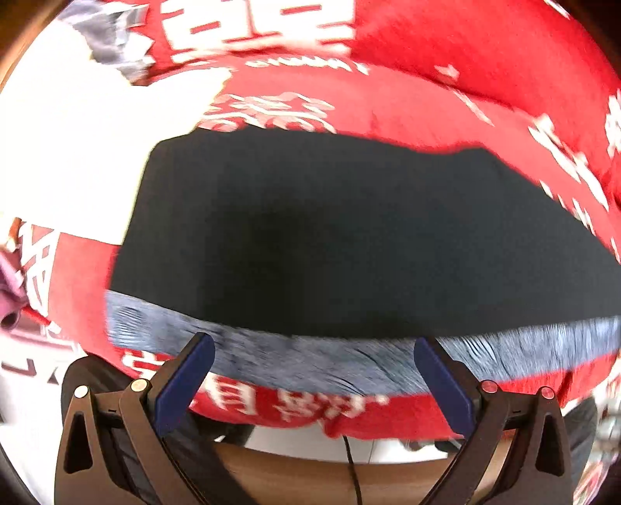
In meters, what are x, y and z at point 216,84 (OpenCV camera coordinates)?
(-0.143, -0.269, 0.262)

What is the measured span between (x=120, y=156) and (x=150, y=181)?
0.411ft

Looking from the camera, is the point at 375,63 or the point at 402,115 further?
the point at 375,63

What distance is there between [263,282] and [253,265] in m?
0.01

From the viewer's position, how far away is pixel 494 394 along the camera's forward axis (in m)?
0.06

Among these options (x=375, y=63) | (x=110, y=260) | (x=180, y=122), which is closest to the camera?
(x=110, y=260)

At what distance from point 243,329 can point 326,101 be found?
308 mm

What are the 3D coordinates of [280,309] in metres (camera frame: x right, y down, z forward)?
(-0.020, 0.028, 0.149)

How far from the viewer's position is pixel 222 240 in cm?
16.1

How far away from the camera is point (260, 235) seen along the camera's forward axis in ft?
0.53

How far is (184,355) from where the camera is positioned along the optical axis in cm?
8.6

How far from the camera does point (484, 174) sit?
0.18 meters

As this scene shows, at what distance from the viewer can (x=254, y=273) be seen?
15.5 cm

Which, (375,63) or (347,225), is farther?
(375,63)

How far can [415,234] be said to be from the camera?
0.546 ft

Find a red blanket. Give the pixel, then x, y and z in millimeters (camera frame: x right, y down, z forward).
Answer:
(446,105), at (219, -261, 283)

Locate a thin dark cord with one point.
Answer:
[350,458]

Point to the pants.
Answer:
(330, 232)

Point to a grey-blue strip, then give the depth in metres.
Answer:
[271,357], 0.142 metres

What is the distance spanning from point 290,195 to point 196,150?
106 mm

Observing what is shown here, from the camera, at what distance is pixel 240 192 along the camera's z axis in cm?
17.2
